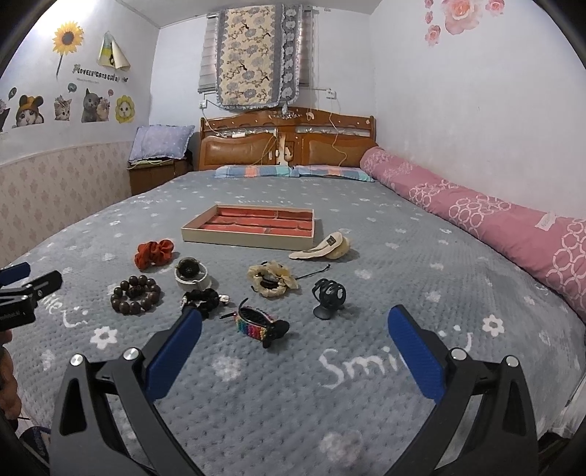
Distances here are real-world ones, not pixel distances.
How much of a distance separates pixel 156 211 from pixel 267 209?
0.470m

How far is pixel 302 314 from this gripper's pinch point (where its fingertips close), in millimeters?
191

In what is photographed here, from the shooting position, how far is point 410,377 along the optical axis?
7.49 inches

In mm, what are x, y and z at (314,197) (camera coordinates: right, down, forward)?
(95, -198, 1034)

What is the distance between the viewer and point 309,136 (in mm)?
2014

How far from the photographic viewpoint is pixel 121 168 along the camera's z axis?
1.645m

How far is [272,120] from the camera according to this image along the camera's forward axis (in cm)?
200.2

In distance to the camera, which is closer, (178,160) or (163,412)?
(163,412)

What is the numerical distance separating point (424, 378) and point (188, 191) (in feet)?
4.230

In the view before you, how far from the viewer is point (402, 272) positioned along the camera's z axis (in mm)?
412

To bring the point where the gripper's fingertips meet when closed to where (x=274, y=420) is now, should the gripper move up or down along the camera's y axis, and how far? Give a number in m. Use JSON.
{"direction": "down", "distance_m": 0.127}

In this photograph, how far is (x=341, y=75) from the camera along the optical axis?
1.830 meters

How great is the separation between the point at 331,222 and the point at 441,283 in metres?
0.397

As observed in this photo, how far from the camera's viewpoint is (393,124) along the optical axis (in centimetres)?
162.9

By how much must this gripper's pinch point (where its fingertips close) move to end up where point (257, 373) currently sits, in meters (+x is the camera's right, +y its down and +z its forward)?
(-0.040, 0.105, 0.078)

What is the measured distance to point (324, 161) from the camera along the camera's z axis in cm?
200.4

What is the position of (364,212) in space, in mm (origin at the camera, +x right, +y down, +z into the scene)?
(263, -101, 809)

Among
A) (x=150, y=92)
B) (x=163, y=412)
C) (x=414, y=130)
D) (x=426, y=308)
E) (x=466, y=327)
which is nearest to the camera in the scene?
(x=163, y=412)

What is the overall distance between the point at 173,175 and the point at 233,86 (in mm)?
1054

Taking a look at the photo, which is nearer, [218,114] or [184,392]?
[184,392]

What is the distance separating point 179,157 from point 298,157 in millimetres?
1124

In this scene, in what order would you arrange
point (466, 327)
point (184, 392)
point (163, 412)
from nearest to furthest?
point (163, 412), point (184, 392), point (466, 327)

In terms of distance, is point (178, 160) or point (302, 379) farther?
point (178, 160)

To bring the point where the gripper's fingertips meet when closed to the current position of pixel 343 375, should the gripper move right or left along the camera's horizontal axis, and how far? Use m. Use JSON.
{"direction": "right", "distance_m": 0.051}

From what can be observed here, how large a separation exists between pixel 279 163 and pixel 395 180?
3.705 ft

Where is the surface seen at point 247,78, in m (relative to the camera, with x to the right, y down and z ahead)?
(-0.460, -1.599, 1.783)

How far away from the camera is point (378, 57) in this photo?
62.96 inches
